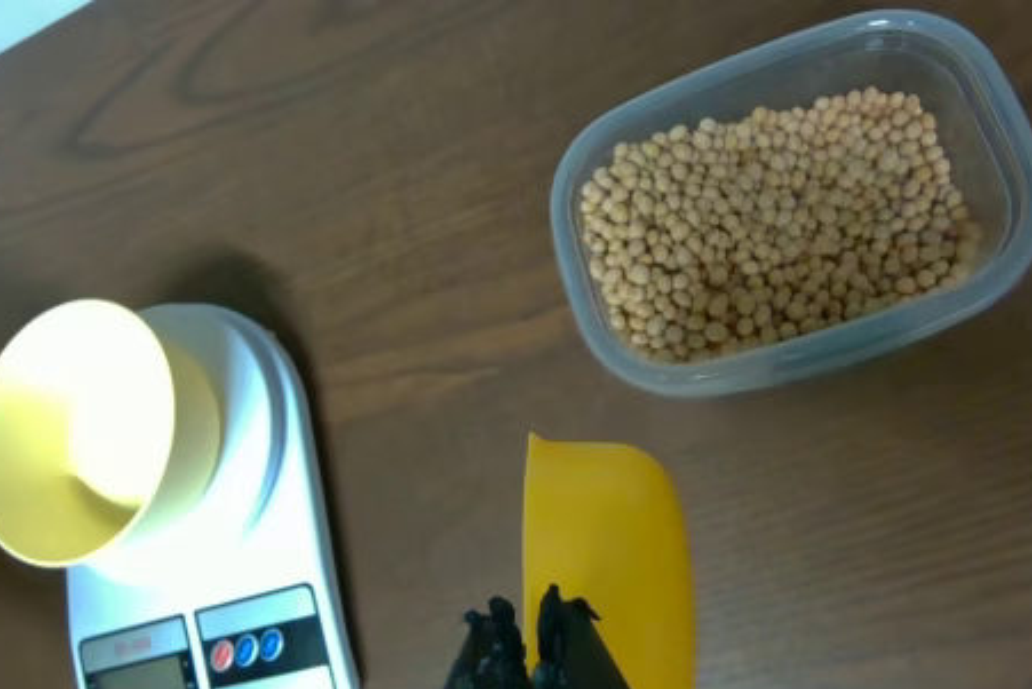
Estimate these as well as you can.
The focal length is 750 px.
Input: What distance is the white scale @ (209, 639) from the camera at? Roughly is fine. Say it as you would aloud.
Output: thirty-six centimetres
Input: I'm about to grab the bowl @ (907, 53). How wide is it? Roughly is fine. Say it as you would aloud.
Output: sixteen centimetres
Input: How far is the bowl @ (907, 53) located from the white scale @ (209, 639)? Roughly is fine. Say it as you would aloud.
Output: thirty-nine centimetres
